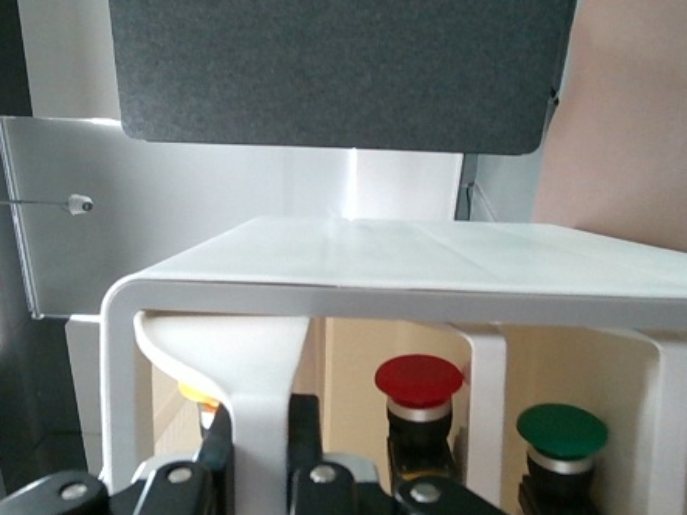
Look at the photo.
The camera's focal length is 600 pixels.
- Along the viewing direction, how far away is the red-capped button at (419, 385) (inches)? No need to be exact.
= 11
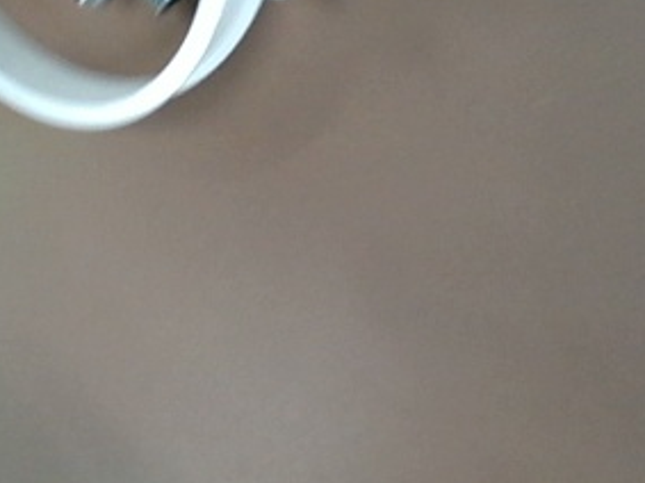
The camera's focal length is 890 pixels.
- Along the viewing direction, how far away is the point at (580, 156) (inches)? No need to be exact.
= 10
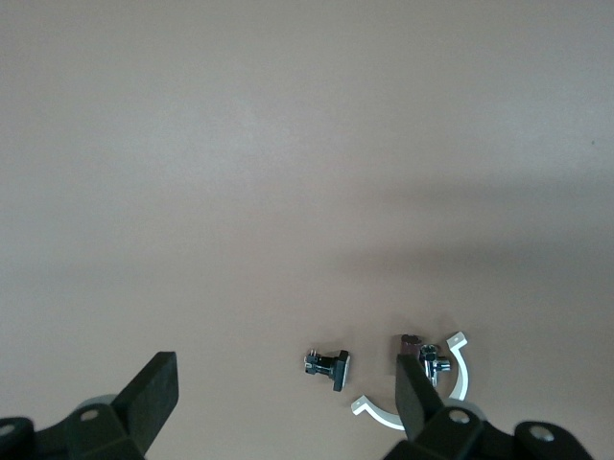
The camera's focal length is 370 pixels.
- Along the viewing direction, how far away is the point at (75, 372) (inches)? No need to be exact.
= 24
